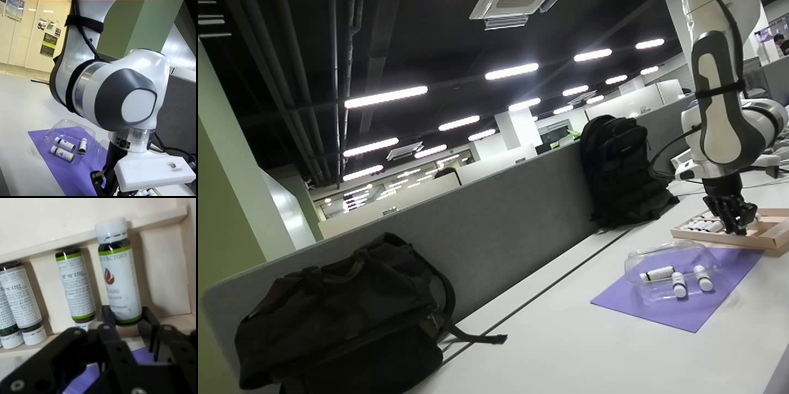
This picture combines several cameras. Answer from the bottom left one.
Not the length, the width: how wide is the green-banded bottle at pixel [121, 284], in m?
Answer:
0.024 m
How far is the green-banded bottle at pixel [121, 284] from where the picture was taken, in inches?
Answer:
5.7 in
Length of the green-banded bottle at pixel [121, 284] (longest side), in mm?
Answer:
77 mm
